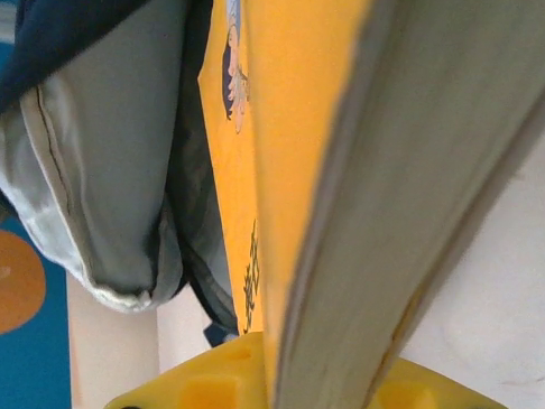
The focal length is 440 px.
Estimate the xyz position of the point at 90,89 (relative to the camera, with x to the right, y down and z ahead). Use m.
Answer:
(-0.110, -0.070, 0.273)

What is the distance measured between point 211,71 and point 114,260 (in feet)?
0.572

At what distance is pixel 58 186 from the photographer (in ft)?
0.851

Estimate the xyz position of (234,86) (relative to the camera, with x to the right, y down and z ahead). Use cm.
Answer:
(-1.4, -4.4, 16.4)

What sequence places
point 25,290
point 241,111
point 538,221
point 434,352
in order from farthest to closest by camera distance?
1. point 25,290
2. point 434,352
3. point 538,221
4. point 241,111

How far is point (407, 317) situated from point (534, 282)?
20.2cm

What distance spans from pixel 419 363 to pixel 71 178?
24.7 cm

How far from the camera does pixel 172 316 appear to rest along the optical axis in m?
0.714

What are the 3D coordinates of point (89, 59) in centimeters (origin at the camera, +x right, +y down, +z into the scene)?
(-10.9, -8.7, 26.9)

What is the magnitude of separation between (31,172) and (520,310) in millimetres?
280

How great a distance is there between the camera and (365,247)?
0.052m

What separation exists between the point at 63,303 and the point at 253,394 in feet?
2.544

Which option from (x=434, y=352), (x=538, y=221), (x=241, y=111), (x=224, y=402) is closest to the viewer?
(x=224, y=402)

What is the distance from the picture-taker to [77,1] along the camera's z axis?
23.5 centimetres

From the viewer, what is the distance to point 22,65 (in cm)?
23.1

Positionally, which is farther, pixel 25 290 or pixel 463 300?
pixel 25 290

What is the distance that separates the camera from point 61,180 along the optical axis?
261 millimetres

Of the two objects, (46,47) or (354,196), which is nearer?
(354,196)

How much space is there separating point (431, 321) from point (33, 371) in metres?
0.682

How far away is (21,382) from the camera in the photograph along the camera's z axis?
71.2cm

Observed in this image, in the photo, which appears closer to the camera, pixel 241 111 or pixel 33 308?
pixel 241 111

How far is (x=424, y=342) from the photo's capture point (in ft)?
0.917

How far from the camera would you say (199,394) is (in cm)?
6.9
